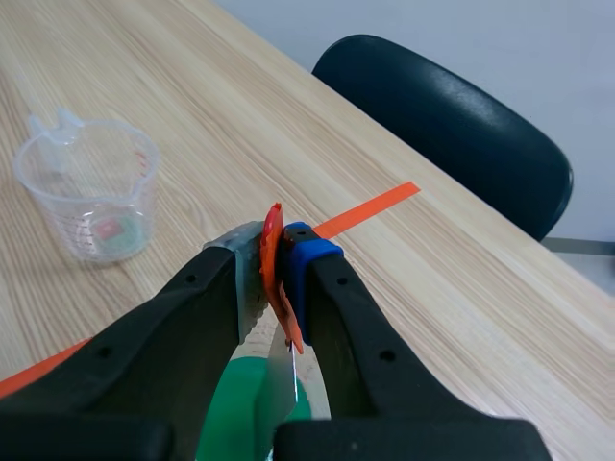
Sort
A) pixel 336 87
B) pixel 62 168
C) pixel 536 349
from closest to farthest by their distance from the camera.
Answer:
pixel 62 168 < pixel 536 349 < pixel 336 87

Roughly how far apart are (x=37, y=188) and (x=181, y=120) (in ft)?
0.759

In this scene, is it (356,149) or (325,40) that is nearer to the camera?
(356,149)

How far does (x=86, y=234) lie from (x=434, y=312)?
0.974ft

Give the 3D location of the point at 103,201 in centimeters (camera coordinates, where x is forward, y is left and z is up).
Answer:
(25.1, 14.1, 1.8)

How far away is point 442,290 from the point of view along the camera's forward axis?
0.367 metres

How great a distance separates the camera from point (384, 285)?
0.357m

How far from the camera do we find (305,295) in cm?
10.5

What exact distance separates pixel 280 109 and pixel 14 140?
0.308 m

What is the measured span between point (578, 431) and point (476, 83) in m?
0.877

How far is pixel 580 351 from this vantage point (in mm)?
351

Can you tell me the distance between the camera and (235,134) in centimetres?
46.7

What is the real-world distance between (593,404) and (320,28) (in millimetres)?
820

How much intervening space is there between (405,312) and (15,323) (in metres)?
0.306

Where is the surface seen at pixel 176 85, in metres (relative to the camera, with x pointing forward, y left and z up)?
(0.515, 0.189, 0.197)

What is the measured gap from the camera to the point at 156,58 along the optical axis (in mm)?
554

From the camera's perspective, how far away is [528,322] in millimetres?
362

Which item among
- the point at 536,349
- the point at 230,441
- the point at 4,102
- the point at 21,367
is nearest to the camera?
the point at 230,441

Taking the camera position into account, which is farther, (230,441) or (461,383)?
(461,383)

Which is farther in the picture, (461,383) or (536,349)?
(536,349)

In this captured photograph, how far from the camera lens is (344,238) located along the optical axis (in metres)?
0.388

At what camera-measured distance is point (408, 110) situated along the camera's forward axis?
1.841 feet

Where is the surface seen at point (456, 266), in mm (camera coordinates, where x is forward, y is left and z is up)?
(393, -150, -40)
